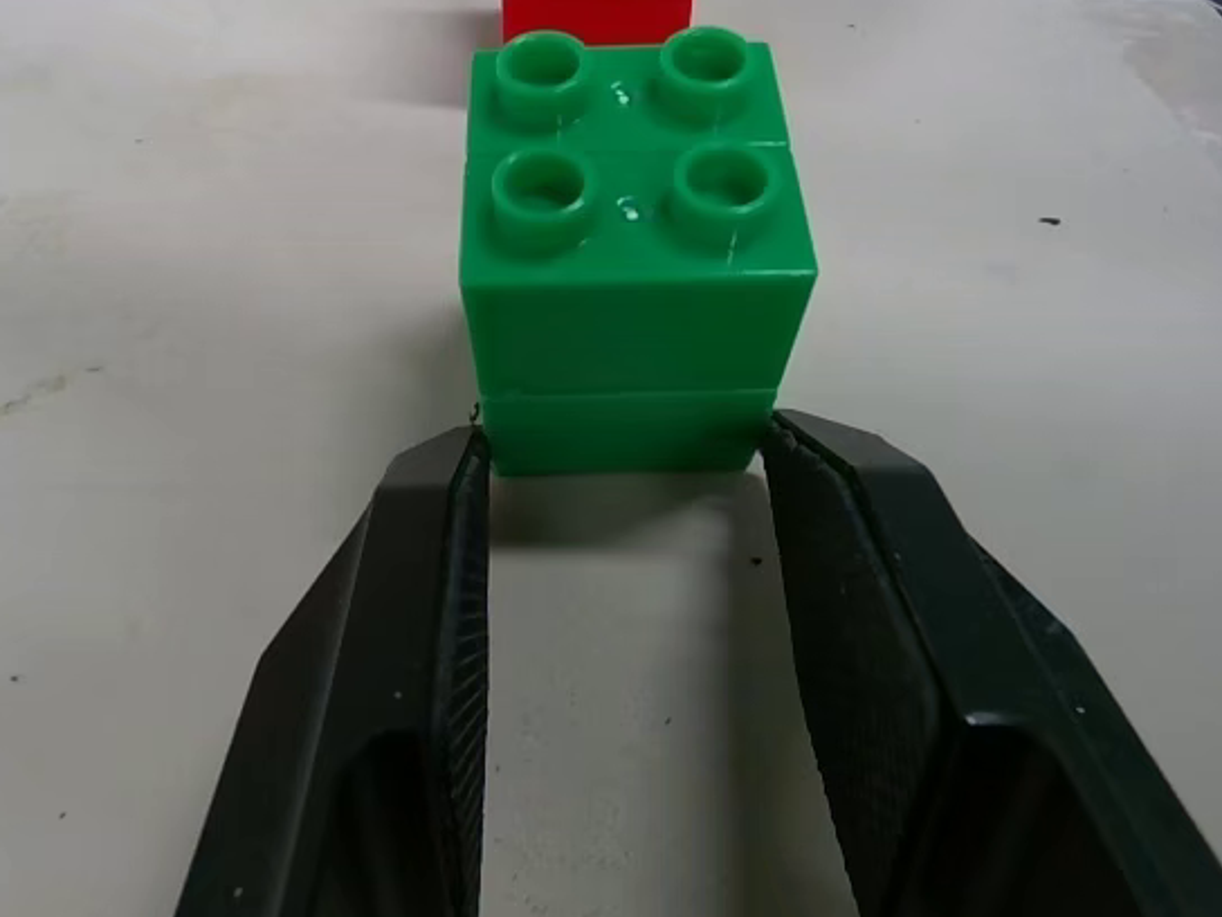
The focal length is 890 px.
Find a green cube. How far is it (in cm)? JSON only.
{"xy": [634, 255], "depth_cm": 8.5}
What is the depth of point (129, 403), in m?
0.11
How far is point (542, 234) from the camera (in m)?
0.08
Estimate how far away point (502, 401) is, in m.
0.10
